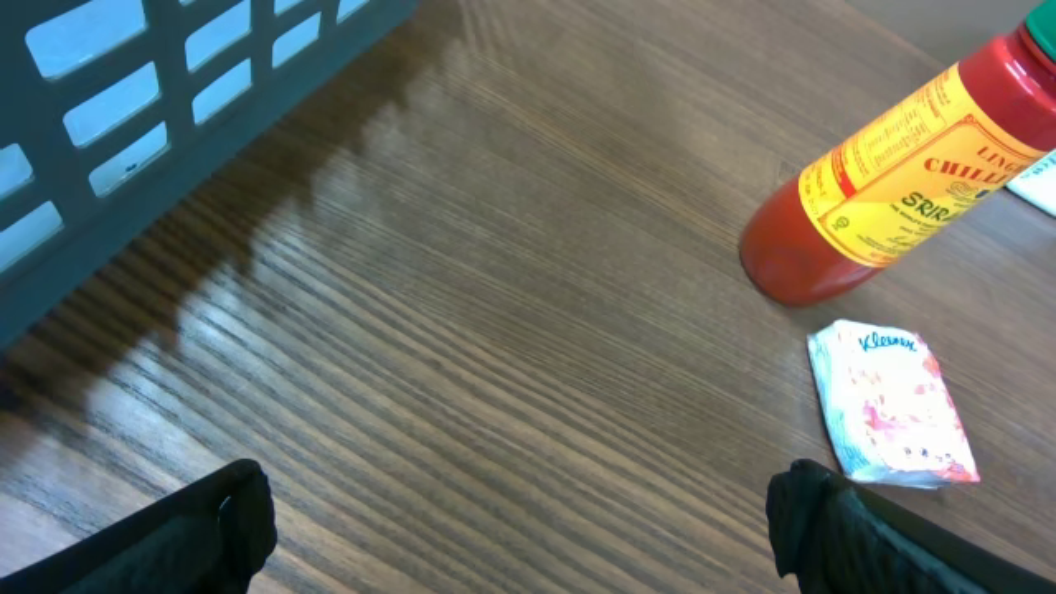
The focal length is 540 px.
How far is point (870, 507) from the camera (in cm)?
7.4
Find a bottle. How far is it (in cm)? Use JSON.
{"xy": [944, 149], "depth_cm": 19.8}
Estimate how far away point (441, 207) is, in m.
0.241
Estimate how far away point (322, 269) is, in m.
0.209
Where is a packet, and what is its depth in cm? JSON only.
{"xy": [893, 421], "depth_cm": 23.6}
